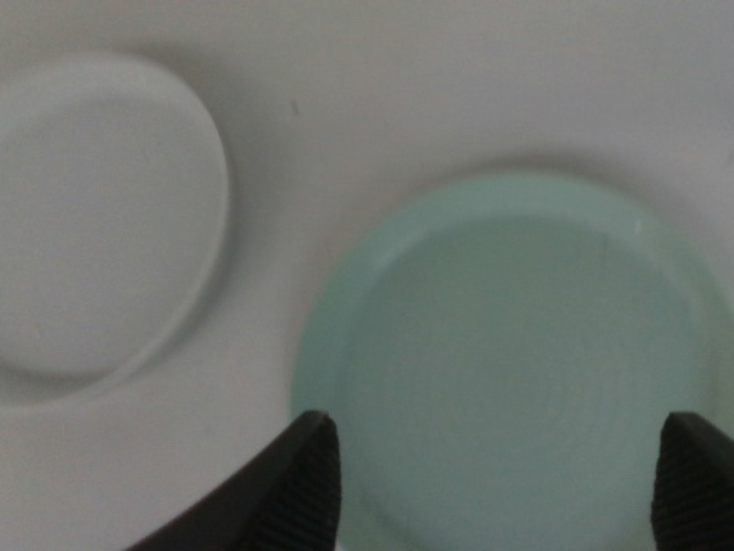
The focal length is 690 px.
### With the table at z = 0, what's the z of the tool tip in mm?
175

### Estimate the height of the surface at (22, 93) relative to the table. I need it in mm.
19

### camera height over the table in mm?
296

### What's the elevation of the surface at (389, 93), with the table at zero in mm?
0

